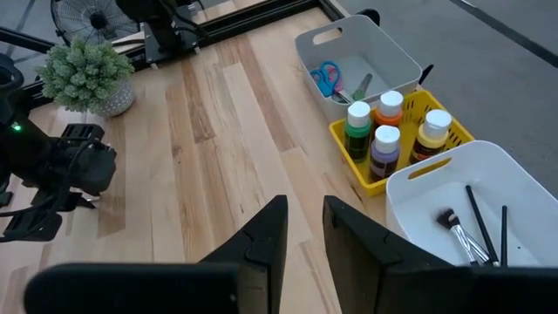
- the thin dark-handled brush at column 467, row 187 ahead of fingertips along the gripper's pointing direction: 9.2 in
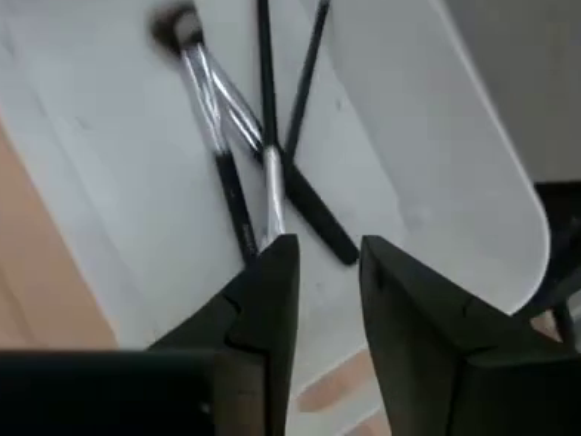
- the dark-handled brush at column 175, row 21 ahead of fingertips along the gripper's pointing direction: 4.3 in
